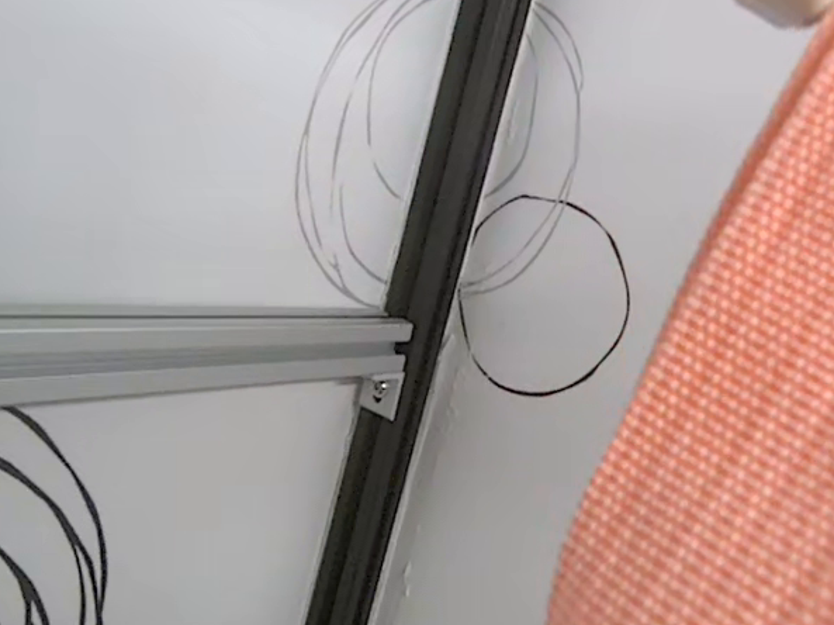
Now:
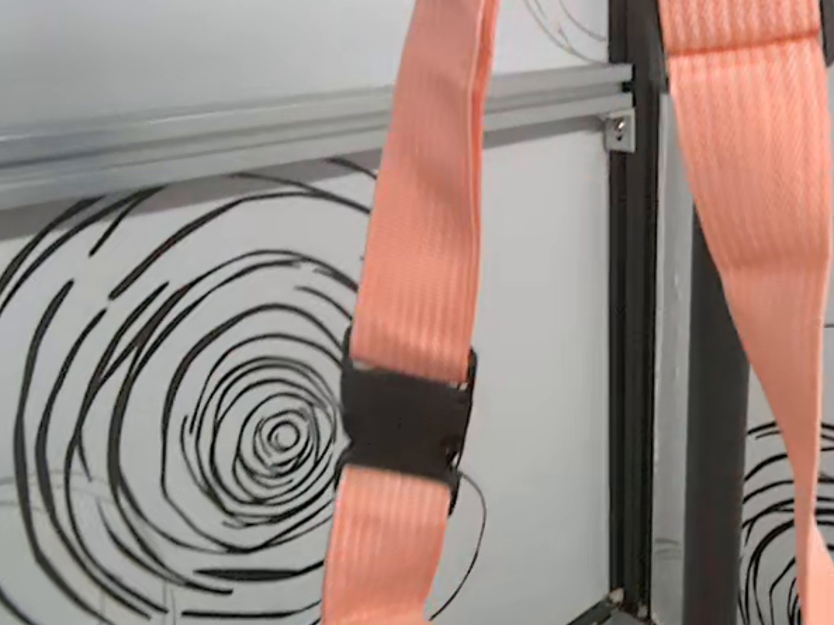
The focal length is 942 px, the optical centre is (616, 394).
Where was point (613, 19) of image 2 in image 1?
[402, 265]
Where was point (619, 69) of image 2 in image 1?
[397, 326]
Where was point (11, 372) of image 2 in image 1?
out of view
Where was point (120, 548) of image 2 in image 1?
out of view
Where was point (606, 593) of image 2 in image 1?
out of view
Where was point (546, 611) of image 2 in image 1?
out of view
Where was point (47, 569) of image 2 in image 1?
out of view
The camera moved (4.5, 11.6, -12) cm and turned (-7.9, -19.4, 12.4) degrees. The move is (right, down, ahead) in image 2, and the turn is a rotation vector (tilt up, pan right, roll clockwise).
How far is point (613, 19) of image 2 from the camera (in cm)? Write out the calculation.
Match in image 1: (402, 265)
Lens distortion: small, but non-square pixels can throw off triangulation
Estimated depth ≈ 70.9 cm
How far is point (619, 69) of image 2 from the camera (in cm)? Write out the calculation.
Match in image 1: (397, 326)
Lens distortion: small, but non-square pixels can throw off triangulation
Estimated depth ≈ 69.0 cm
